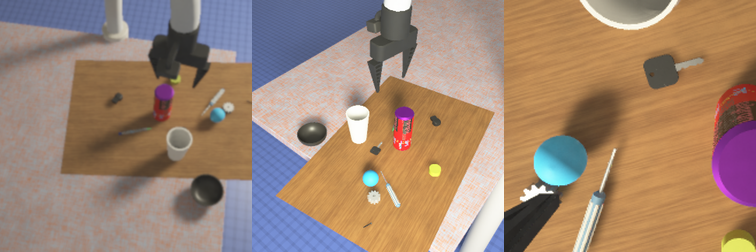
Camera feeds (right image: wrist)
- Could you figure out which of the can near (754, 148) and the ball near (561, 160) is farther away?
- The ball lies farther out.
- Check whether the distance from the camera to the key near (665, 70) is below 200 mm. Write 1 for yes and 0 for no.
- 0
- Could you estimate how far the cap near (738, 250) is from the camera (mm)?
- Roughly 363 mm.
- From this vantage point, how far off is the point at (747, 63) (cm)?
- 33.1 cm.
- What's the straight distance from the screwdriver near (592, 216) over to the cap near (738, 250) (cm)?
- Estimated: 13.8 cm.
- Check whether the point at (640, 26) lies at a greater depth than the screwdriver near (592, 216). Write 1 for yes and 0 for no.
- 0
